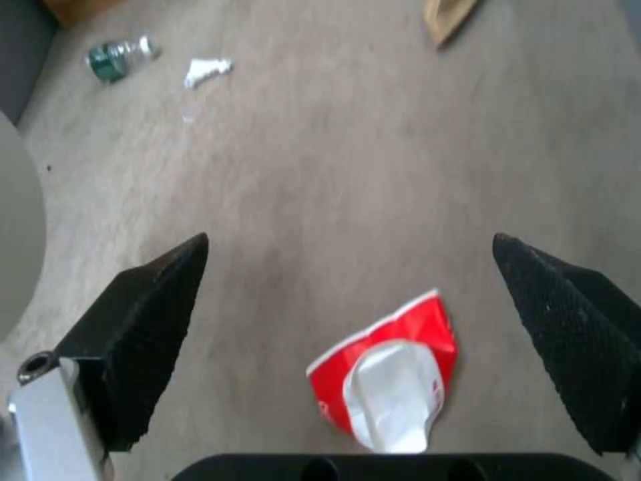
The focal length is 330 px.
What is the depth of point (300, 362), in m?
0.380
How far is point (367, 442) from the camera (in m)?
0.301
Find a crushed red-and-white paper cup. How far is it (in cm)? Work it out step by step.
Pixel: (379, 383)
Edge pixels: (334, 424), (457, 352)
Apparent size = sqrt((457 - 334)^2 + (424 - 352)^2) = 143 px
Actual size: about 13.3 cm
Depth = focal length * actual size / apparent size = 330 * 13.3 / 143 = 30.7 cm
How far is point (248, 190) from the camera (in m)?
0.518
